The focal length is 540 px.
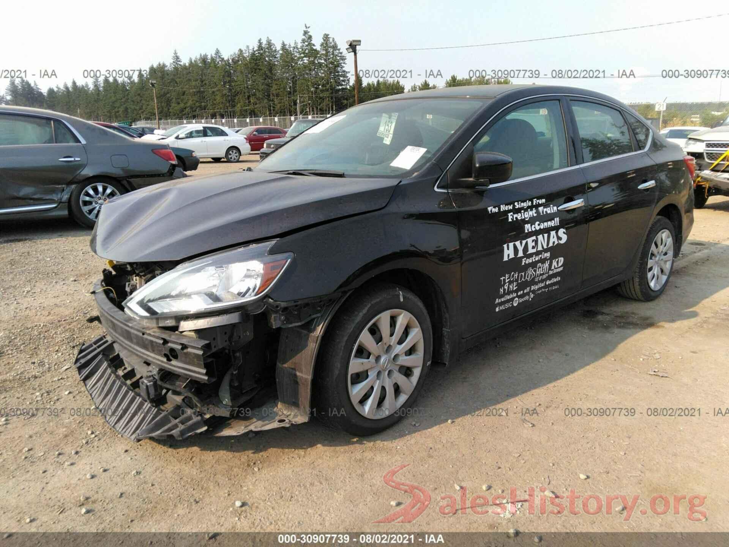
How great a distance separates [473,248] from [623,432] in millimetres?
1251

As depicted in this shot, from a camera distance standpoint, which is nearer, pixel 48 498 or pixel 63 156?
pixel 48 498

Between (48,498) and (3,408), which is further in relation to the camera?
(3,408)

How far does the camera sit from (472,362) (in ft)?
12.1

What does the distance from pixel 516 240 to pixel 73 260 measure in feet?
15.9

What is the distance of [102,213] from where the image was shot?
10.8 ft

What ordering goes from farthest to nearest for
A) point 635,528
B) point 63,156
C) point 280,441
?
point 63,156, point 280,441, point 635,528

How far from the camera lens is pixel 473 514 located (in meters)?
2.29

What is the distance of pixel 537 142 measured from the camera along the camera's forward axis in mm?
3578

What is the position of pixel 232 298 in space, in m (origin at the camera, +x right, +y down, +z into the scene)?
(-0.56, 0.11, 2.30)

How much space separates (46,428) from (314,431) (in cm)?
142

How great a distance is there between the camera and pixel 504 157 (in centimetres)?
297

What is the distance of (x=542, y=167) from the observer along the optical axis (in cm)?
354

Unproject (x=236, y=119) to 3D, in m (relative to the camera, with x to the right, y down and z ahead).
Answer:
(-15.83, -19.13, 67.50)

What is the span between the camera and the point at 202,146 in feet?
69.2

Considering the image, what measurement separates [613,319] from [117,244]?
3.73m

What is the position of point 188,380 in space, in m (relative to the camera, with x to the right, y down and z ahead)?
(-0.78, 0.47, 2.40)

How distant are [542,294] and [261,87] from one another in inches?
2918

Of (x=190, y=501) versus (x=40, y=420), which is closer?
(x=190, y=501)

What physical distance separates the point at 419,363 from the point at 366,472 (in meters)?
0.65

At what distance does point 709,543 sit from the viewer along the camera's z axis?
83.2 inches

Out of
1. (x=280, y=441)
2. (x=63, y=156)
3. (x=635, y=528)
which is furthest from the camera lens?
(x=63, y=156)

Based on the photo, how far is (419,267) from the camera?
2803 millimetres
